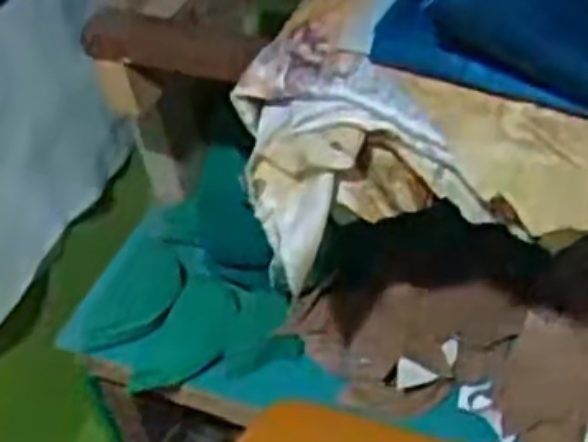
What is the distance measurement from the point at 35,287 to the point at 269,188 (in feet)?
1.371

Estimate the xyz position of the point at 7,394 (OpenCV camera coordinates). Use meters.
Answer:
(-0.296, 0.181, 1.036)

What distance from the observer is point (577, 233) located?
0.574 metres

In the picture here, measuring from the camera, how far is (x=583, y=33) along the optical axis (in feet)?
1.831

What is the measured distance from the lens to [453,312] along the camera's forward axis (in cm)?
86.3

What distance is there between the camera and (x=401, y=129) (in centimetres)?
60.8

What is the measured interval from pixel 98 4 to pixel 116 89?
0.127m

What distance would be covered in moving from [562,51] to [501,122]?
0.178ft

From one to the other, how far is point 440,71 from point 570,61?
0.077 meters

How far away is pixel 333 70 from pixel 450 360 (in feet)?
0.983

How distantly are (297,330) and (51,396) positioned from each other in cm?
37.8

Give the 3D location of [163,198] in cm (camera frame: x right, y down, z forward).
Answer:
(-13.1, -2.1, 102.0)

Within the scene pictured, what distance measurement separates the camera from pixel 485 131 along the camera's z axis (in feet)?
1.944

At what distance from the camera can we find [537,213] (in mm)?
572

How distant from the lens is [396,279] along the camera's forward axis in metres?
0.893

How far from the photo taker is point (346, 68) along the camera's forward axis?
2.026 feet

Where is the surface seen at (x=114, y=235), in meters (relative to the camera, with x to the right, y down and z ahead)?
(-0.193, 0.016, 1.088)

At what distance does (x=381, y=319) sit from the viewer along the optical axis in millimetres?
849
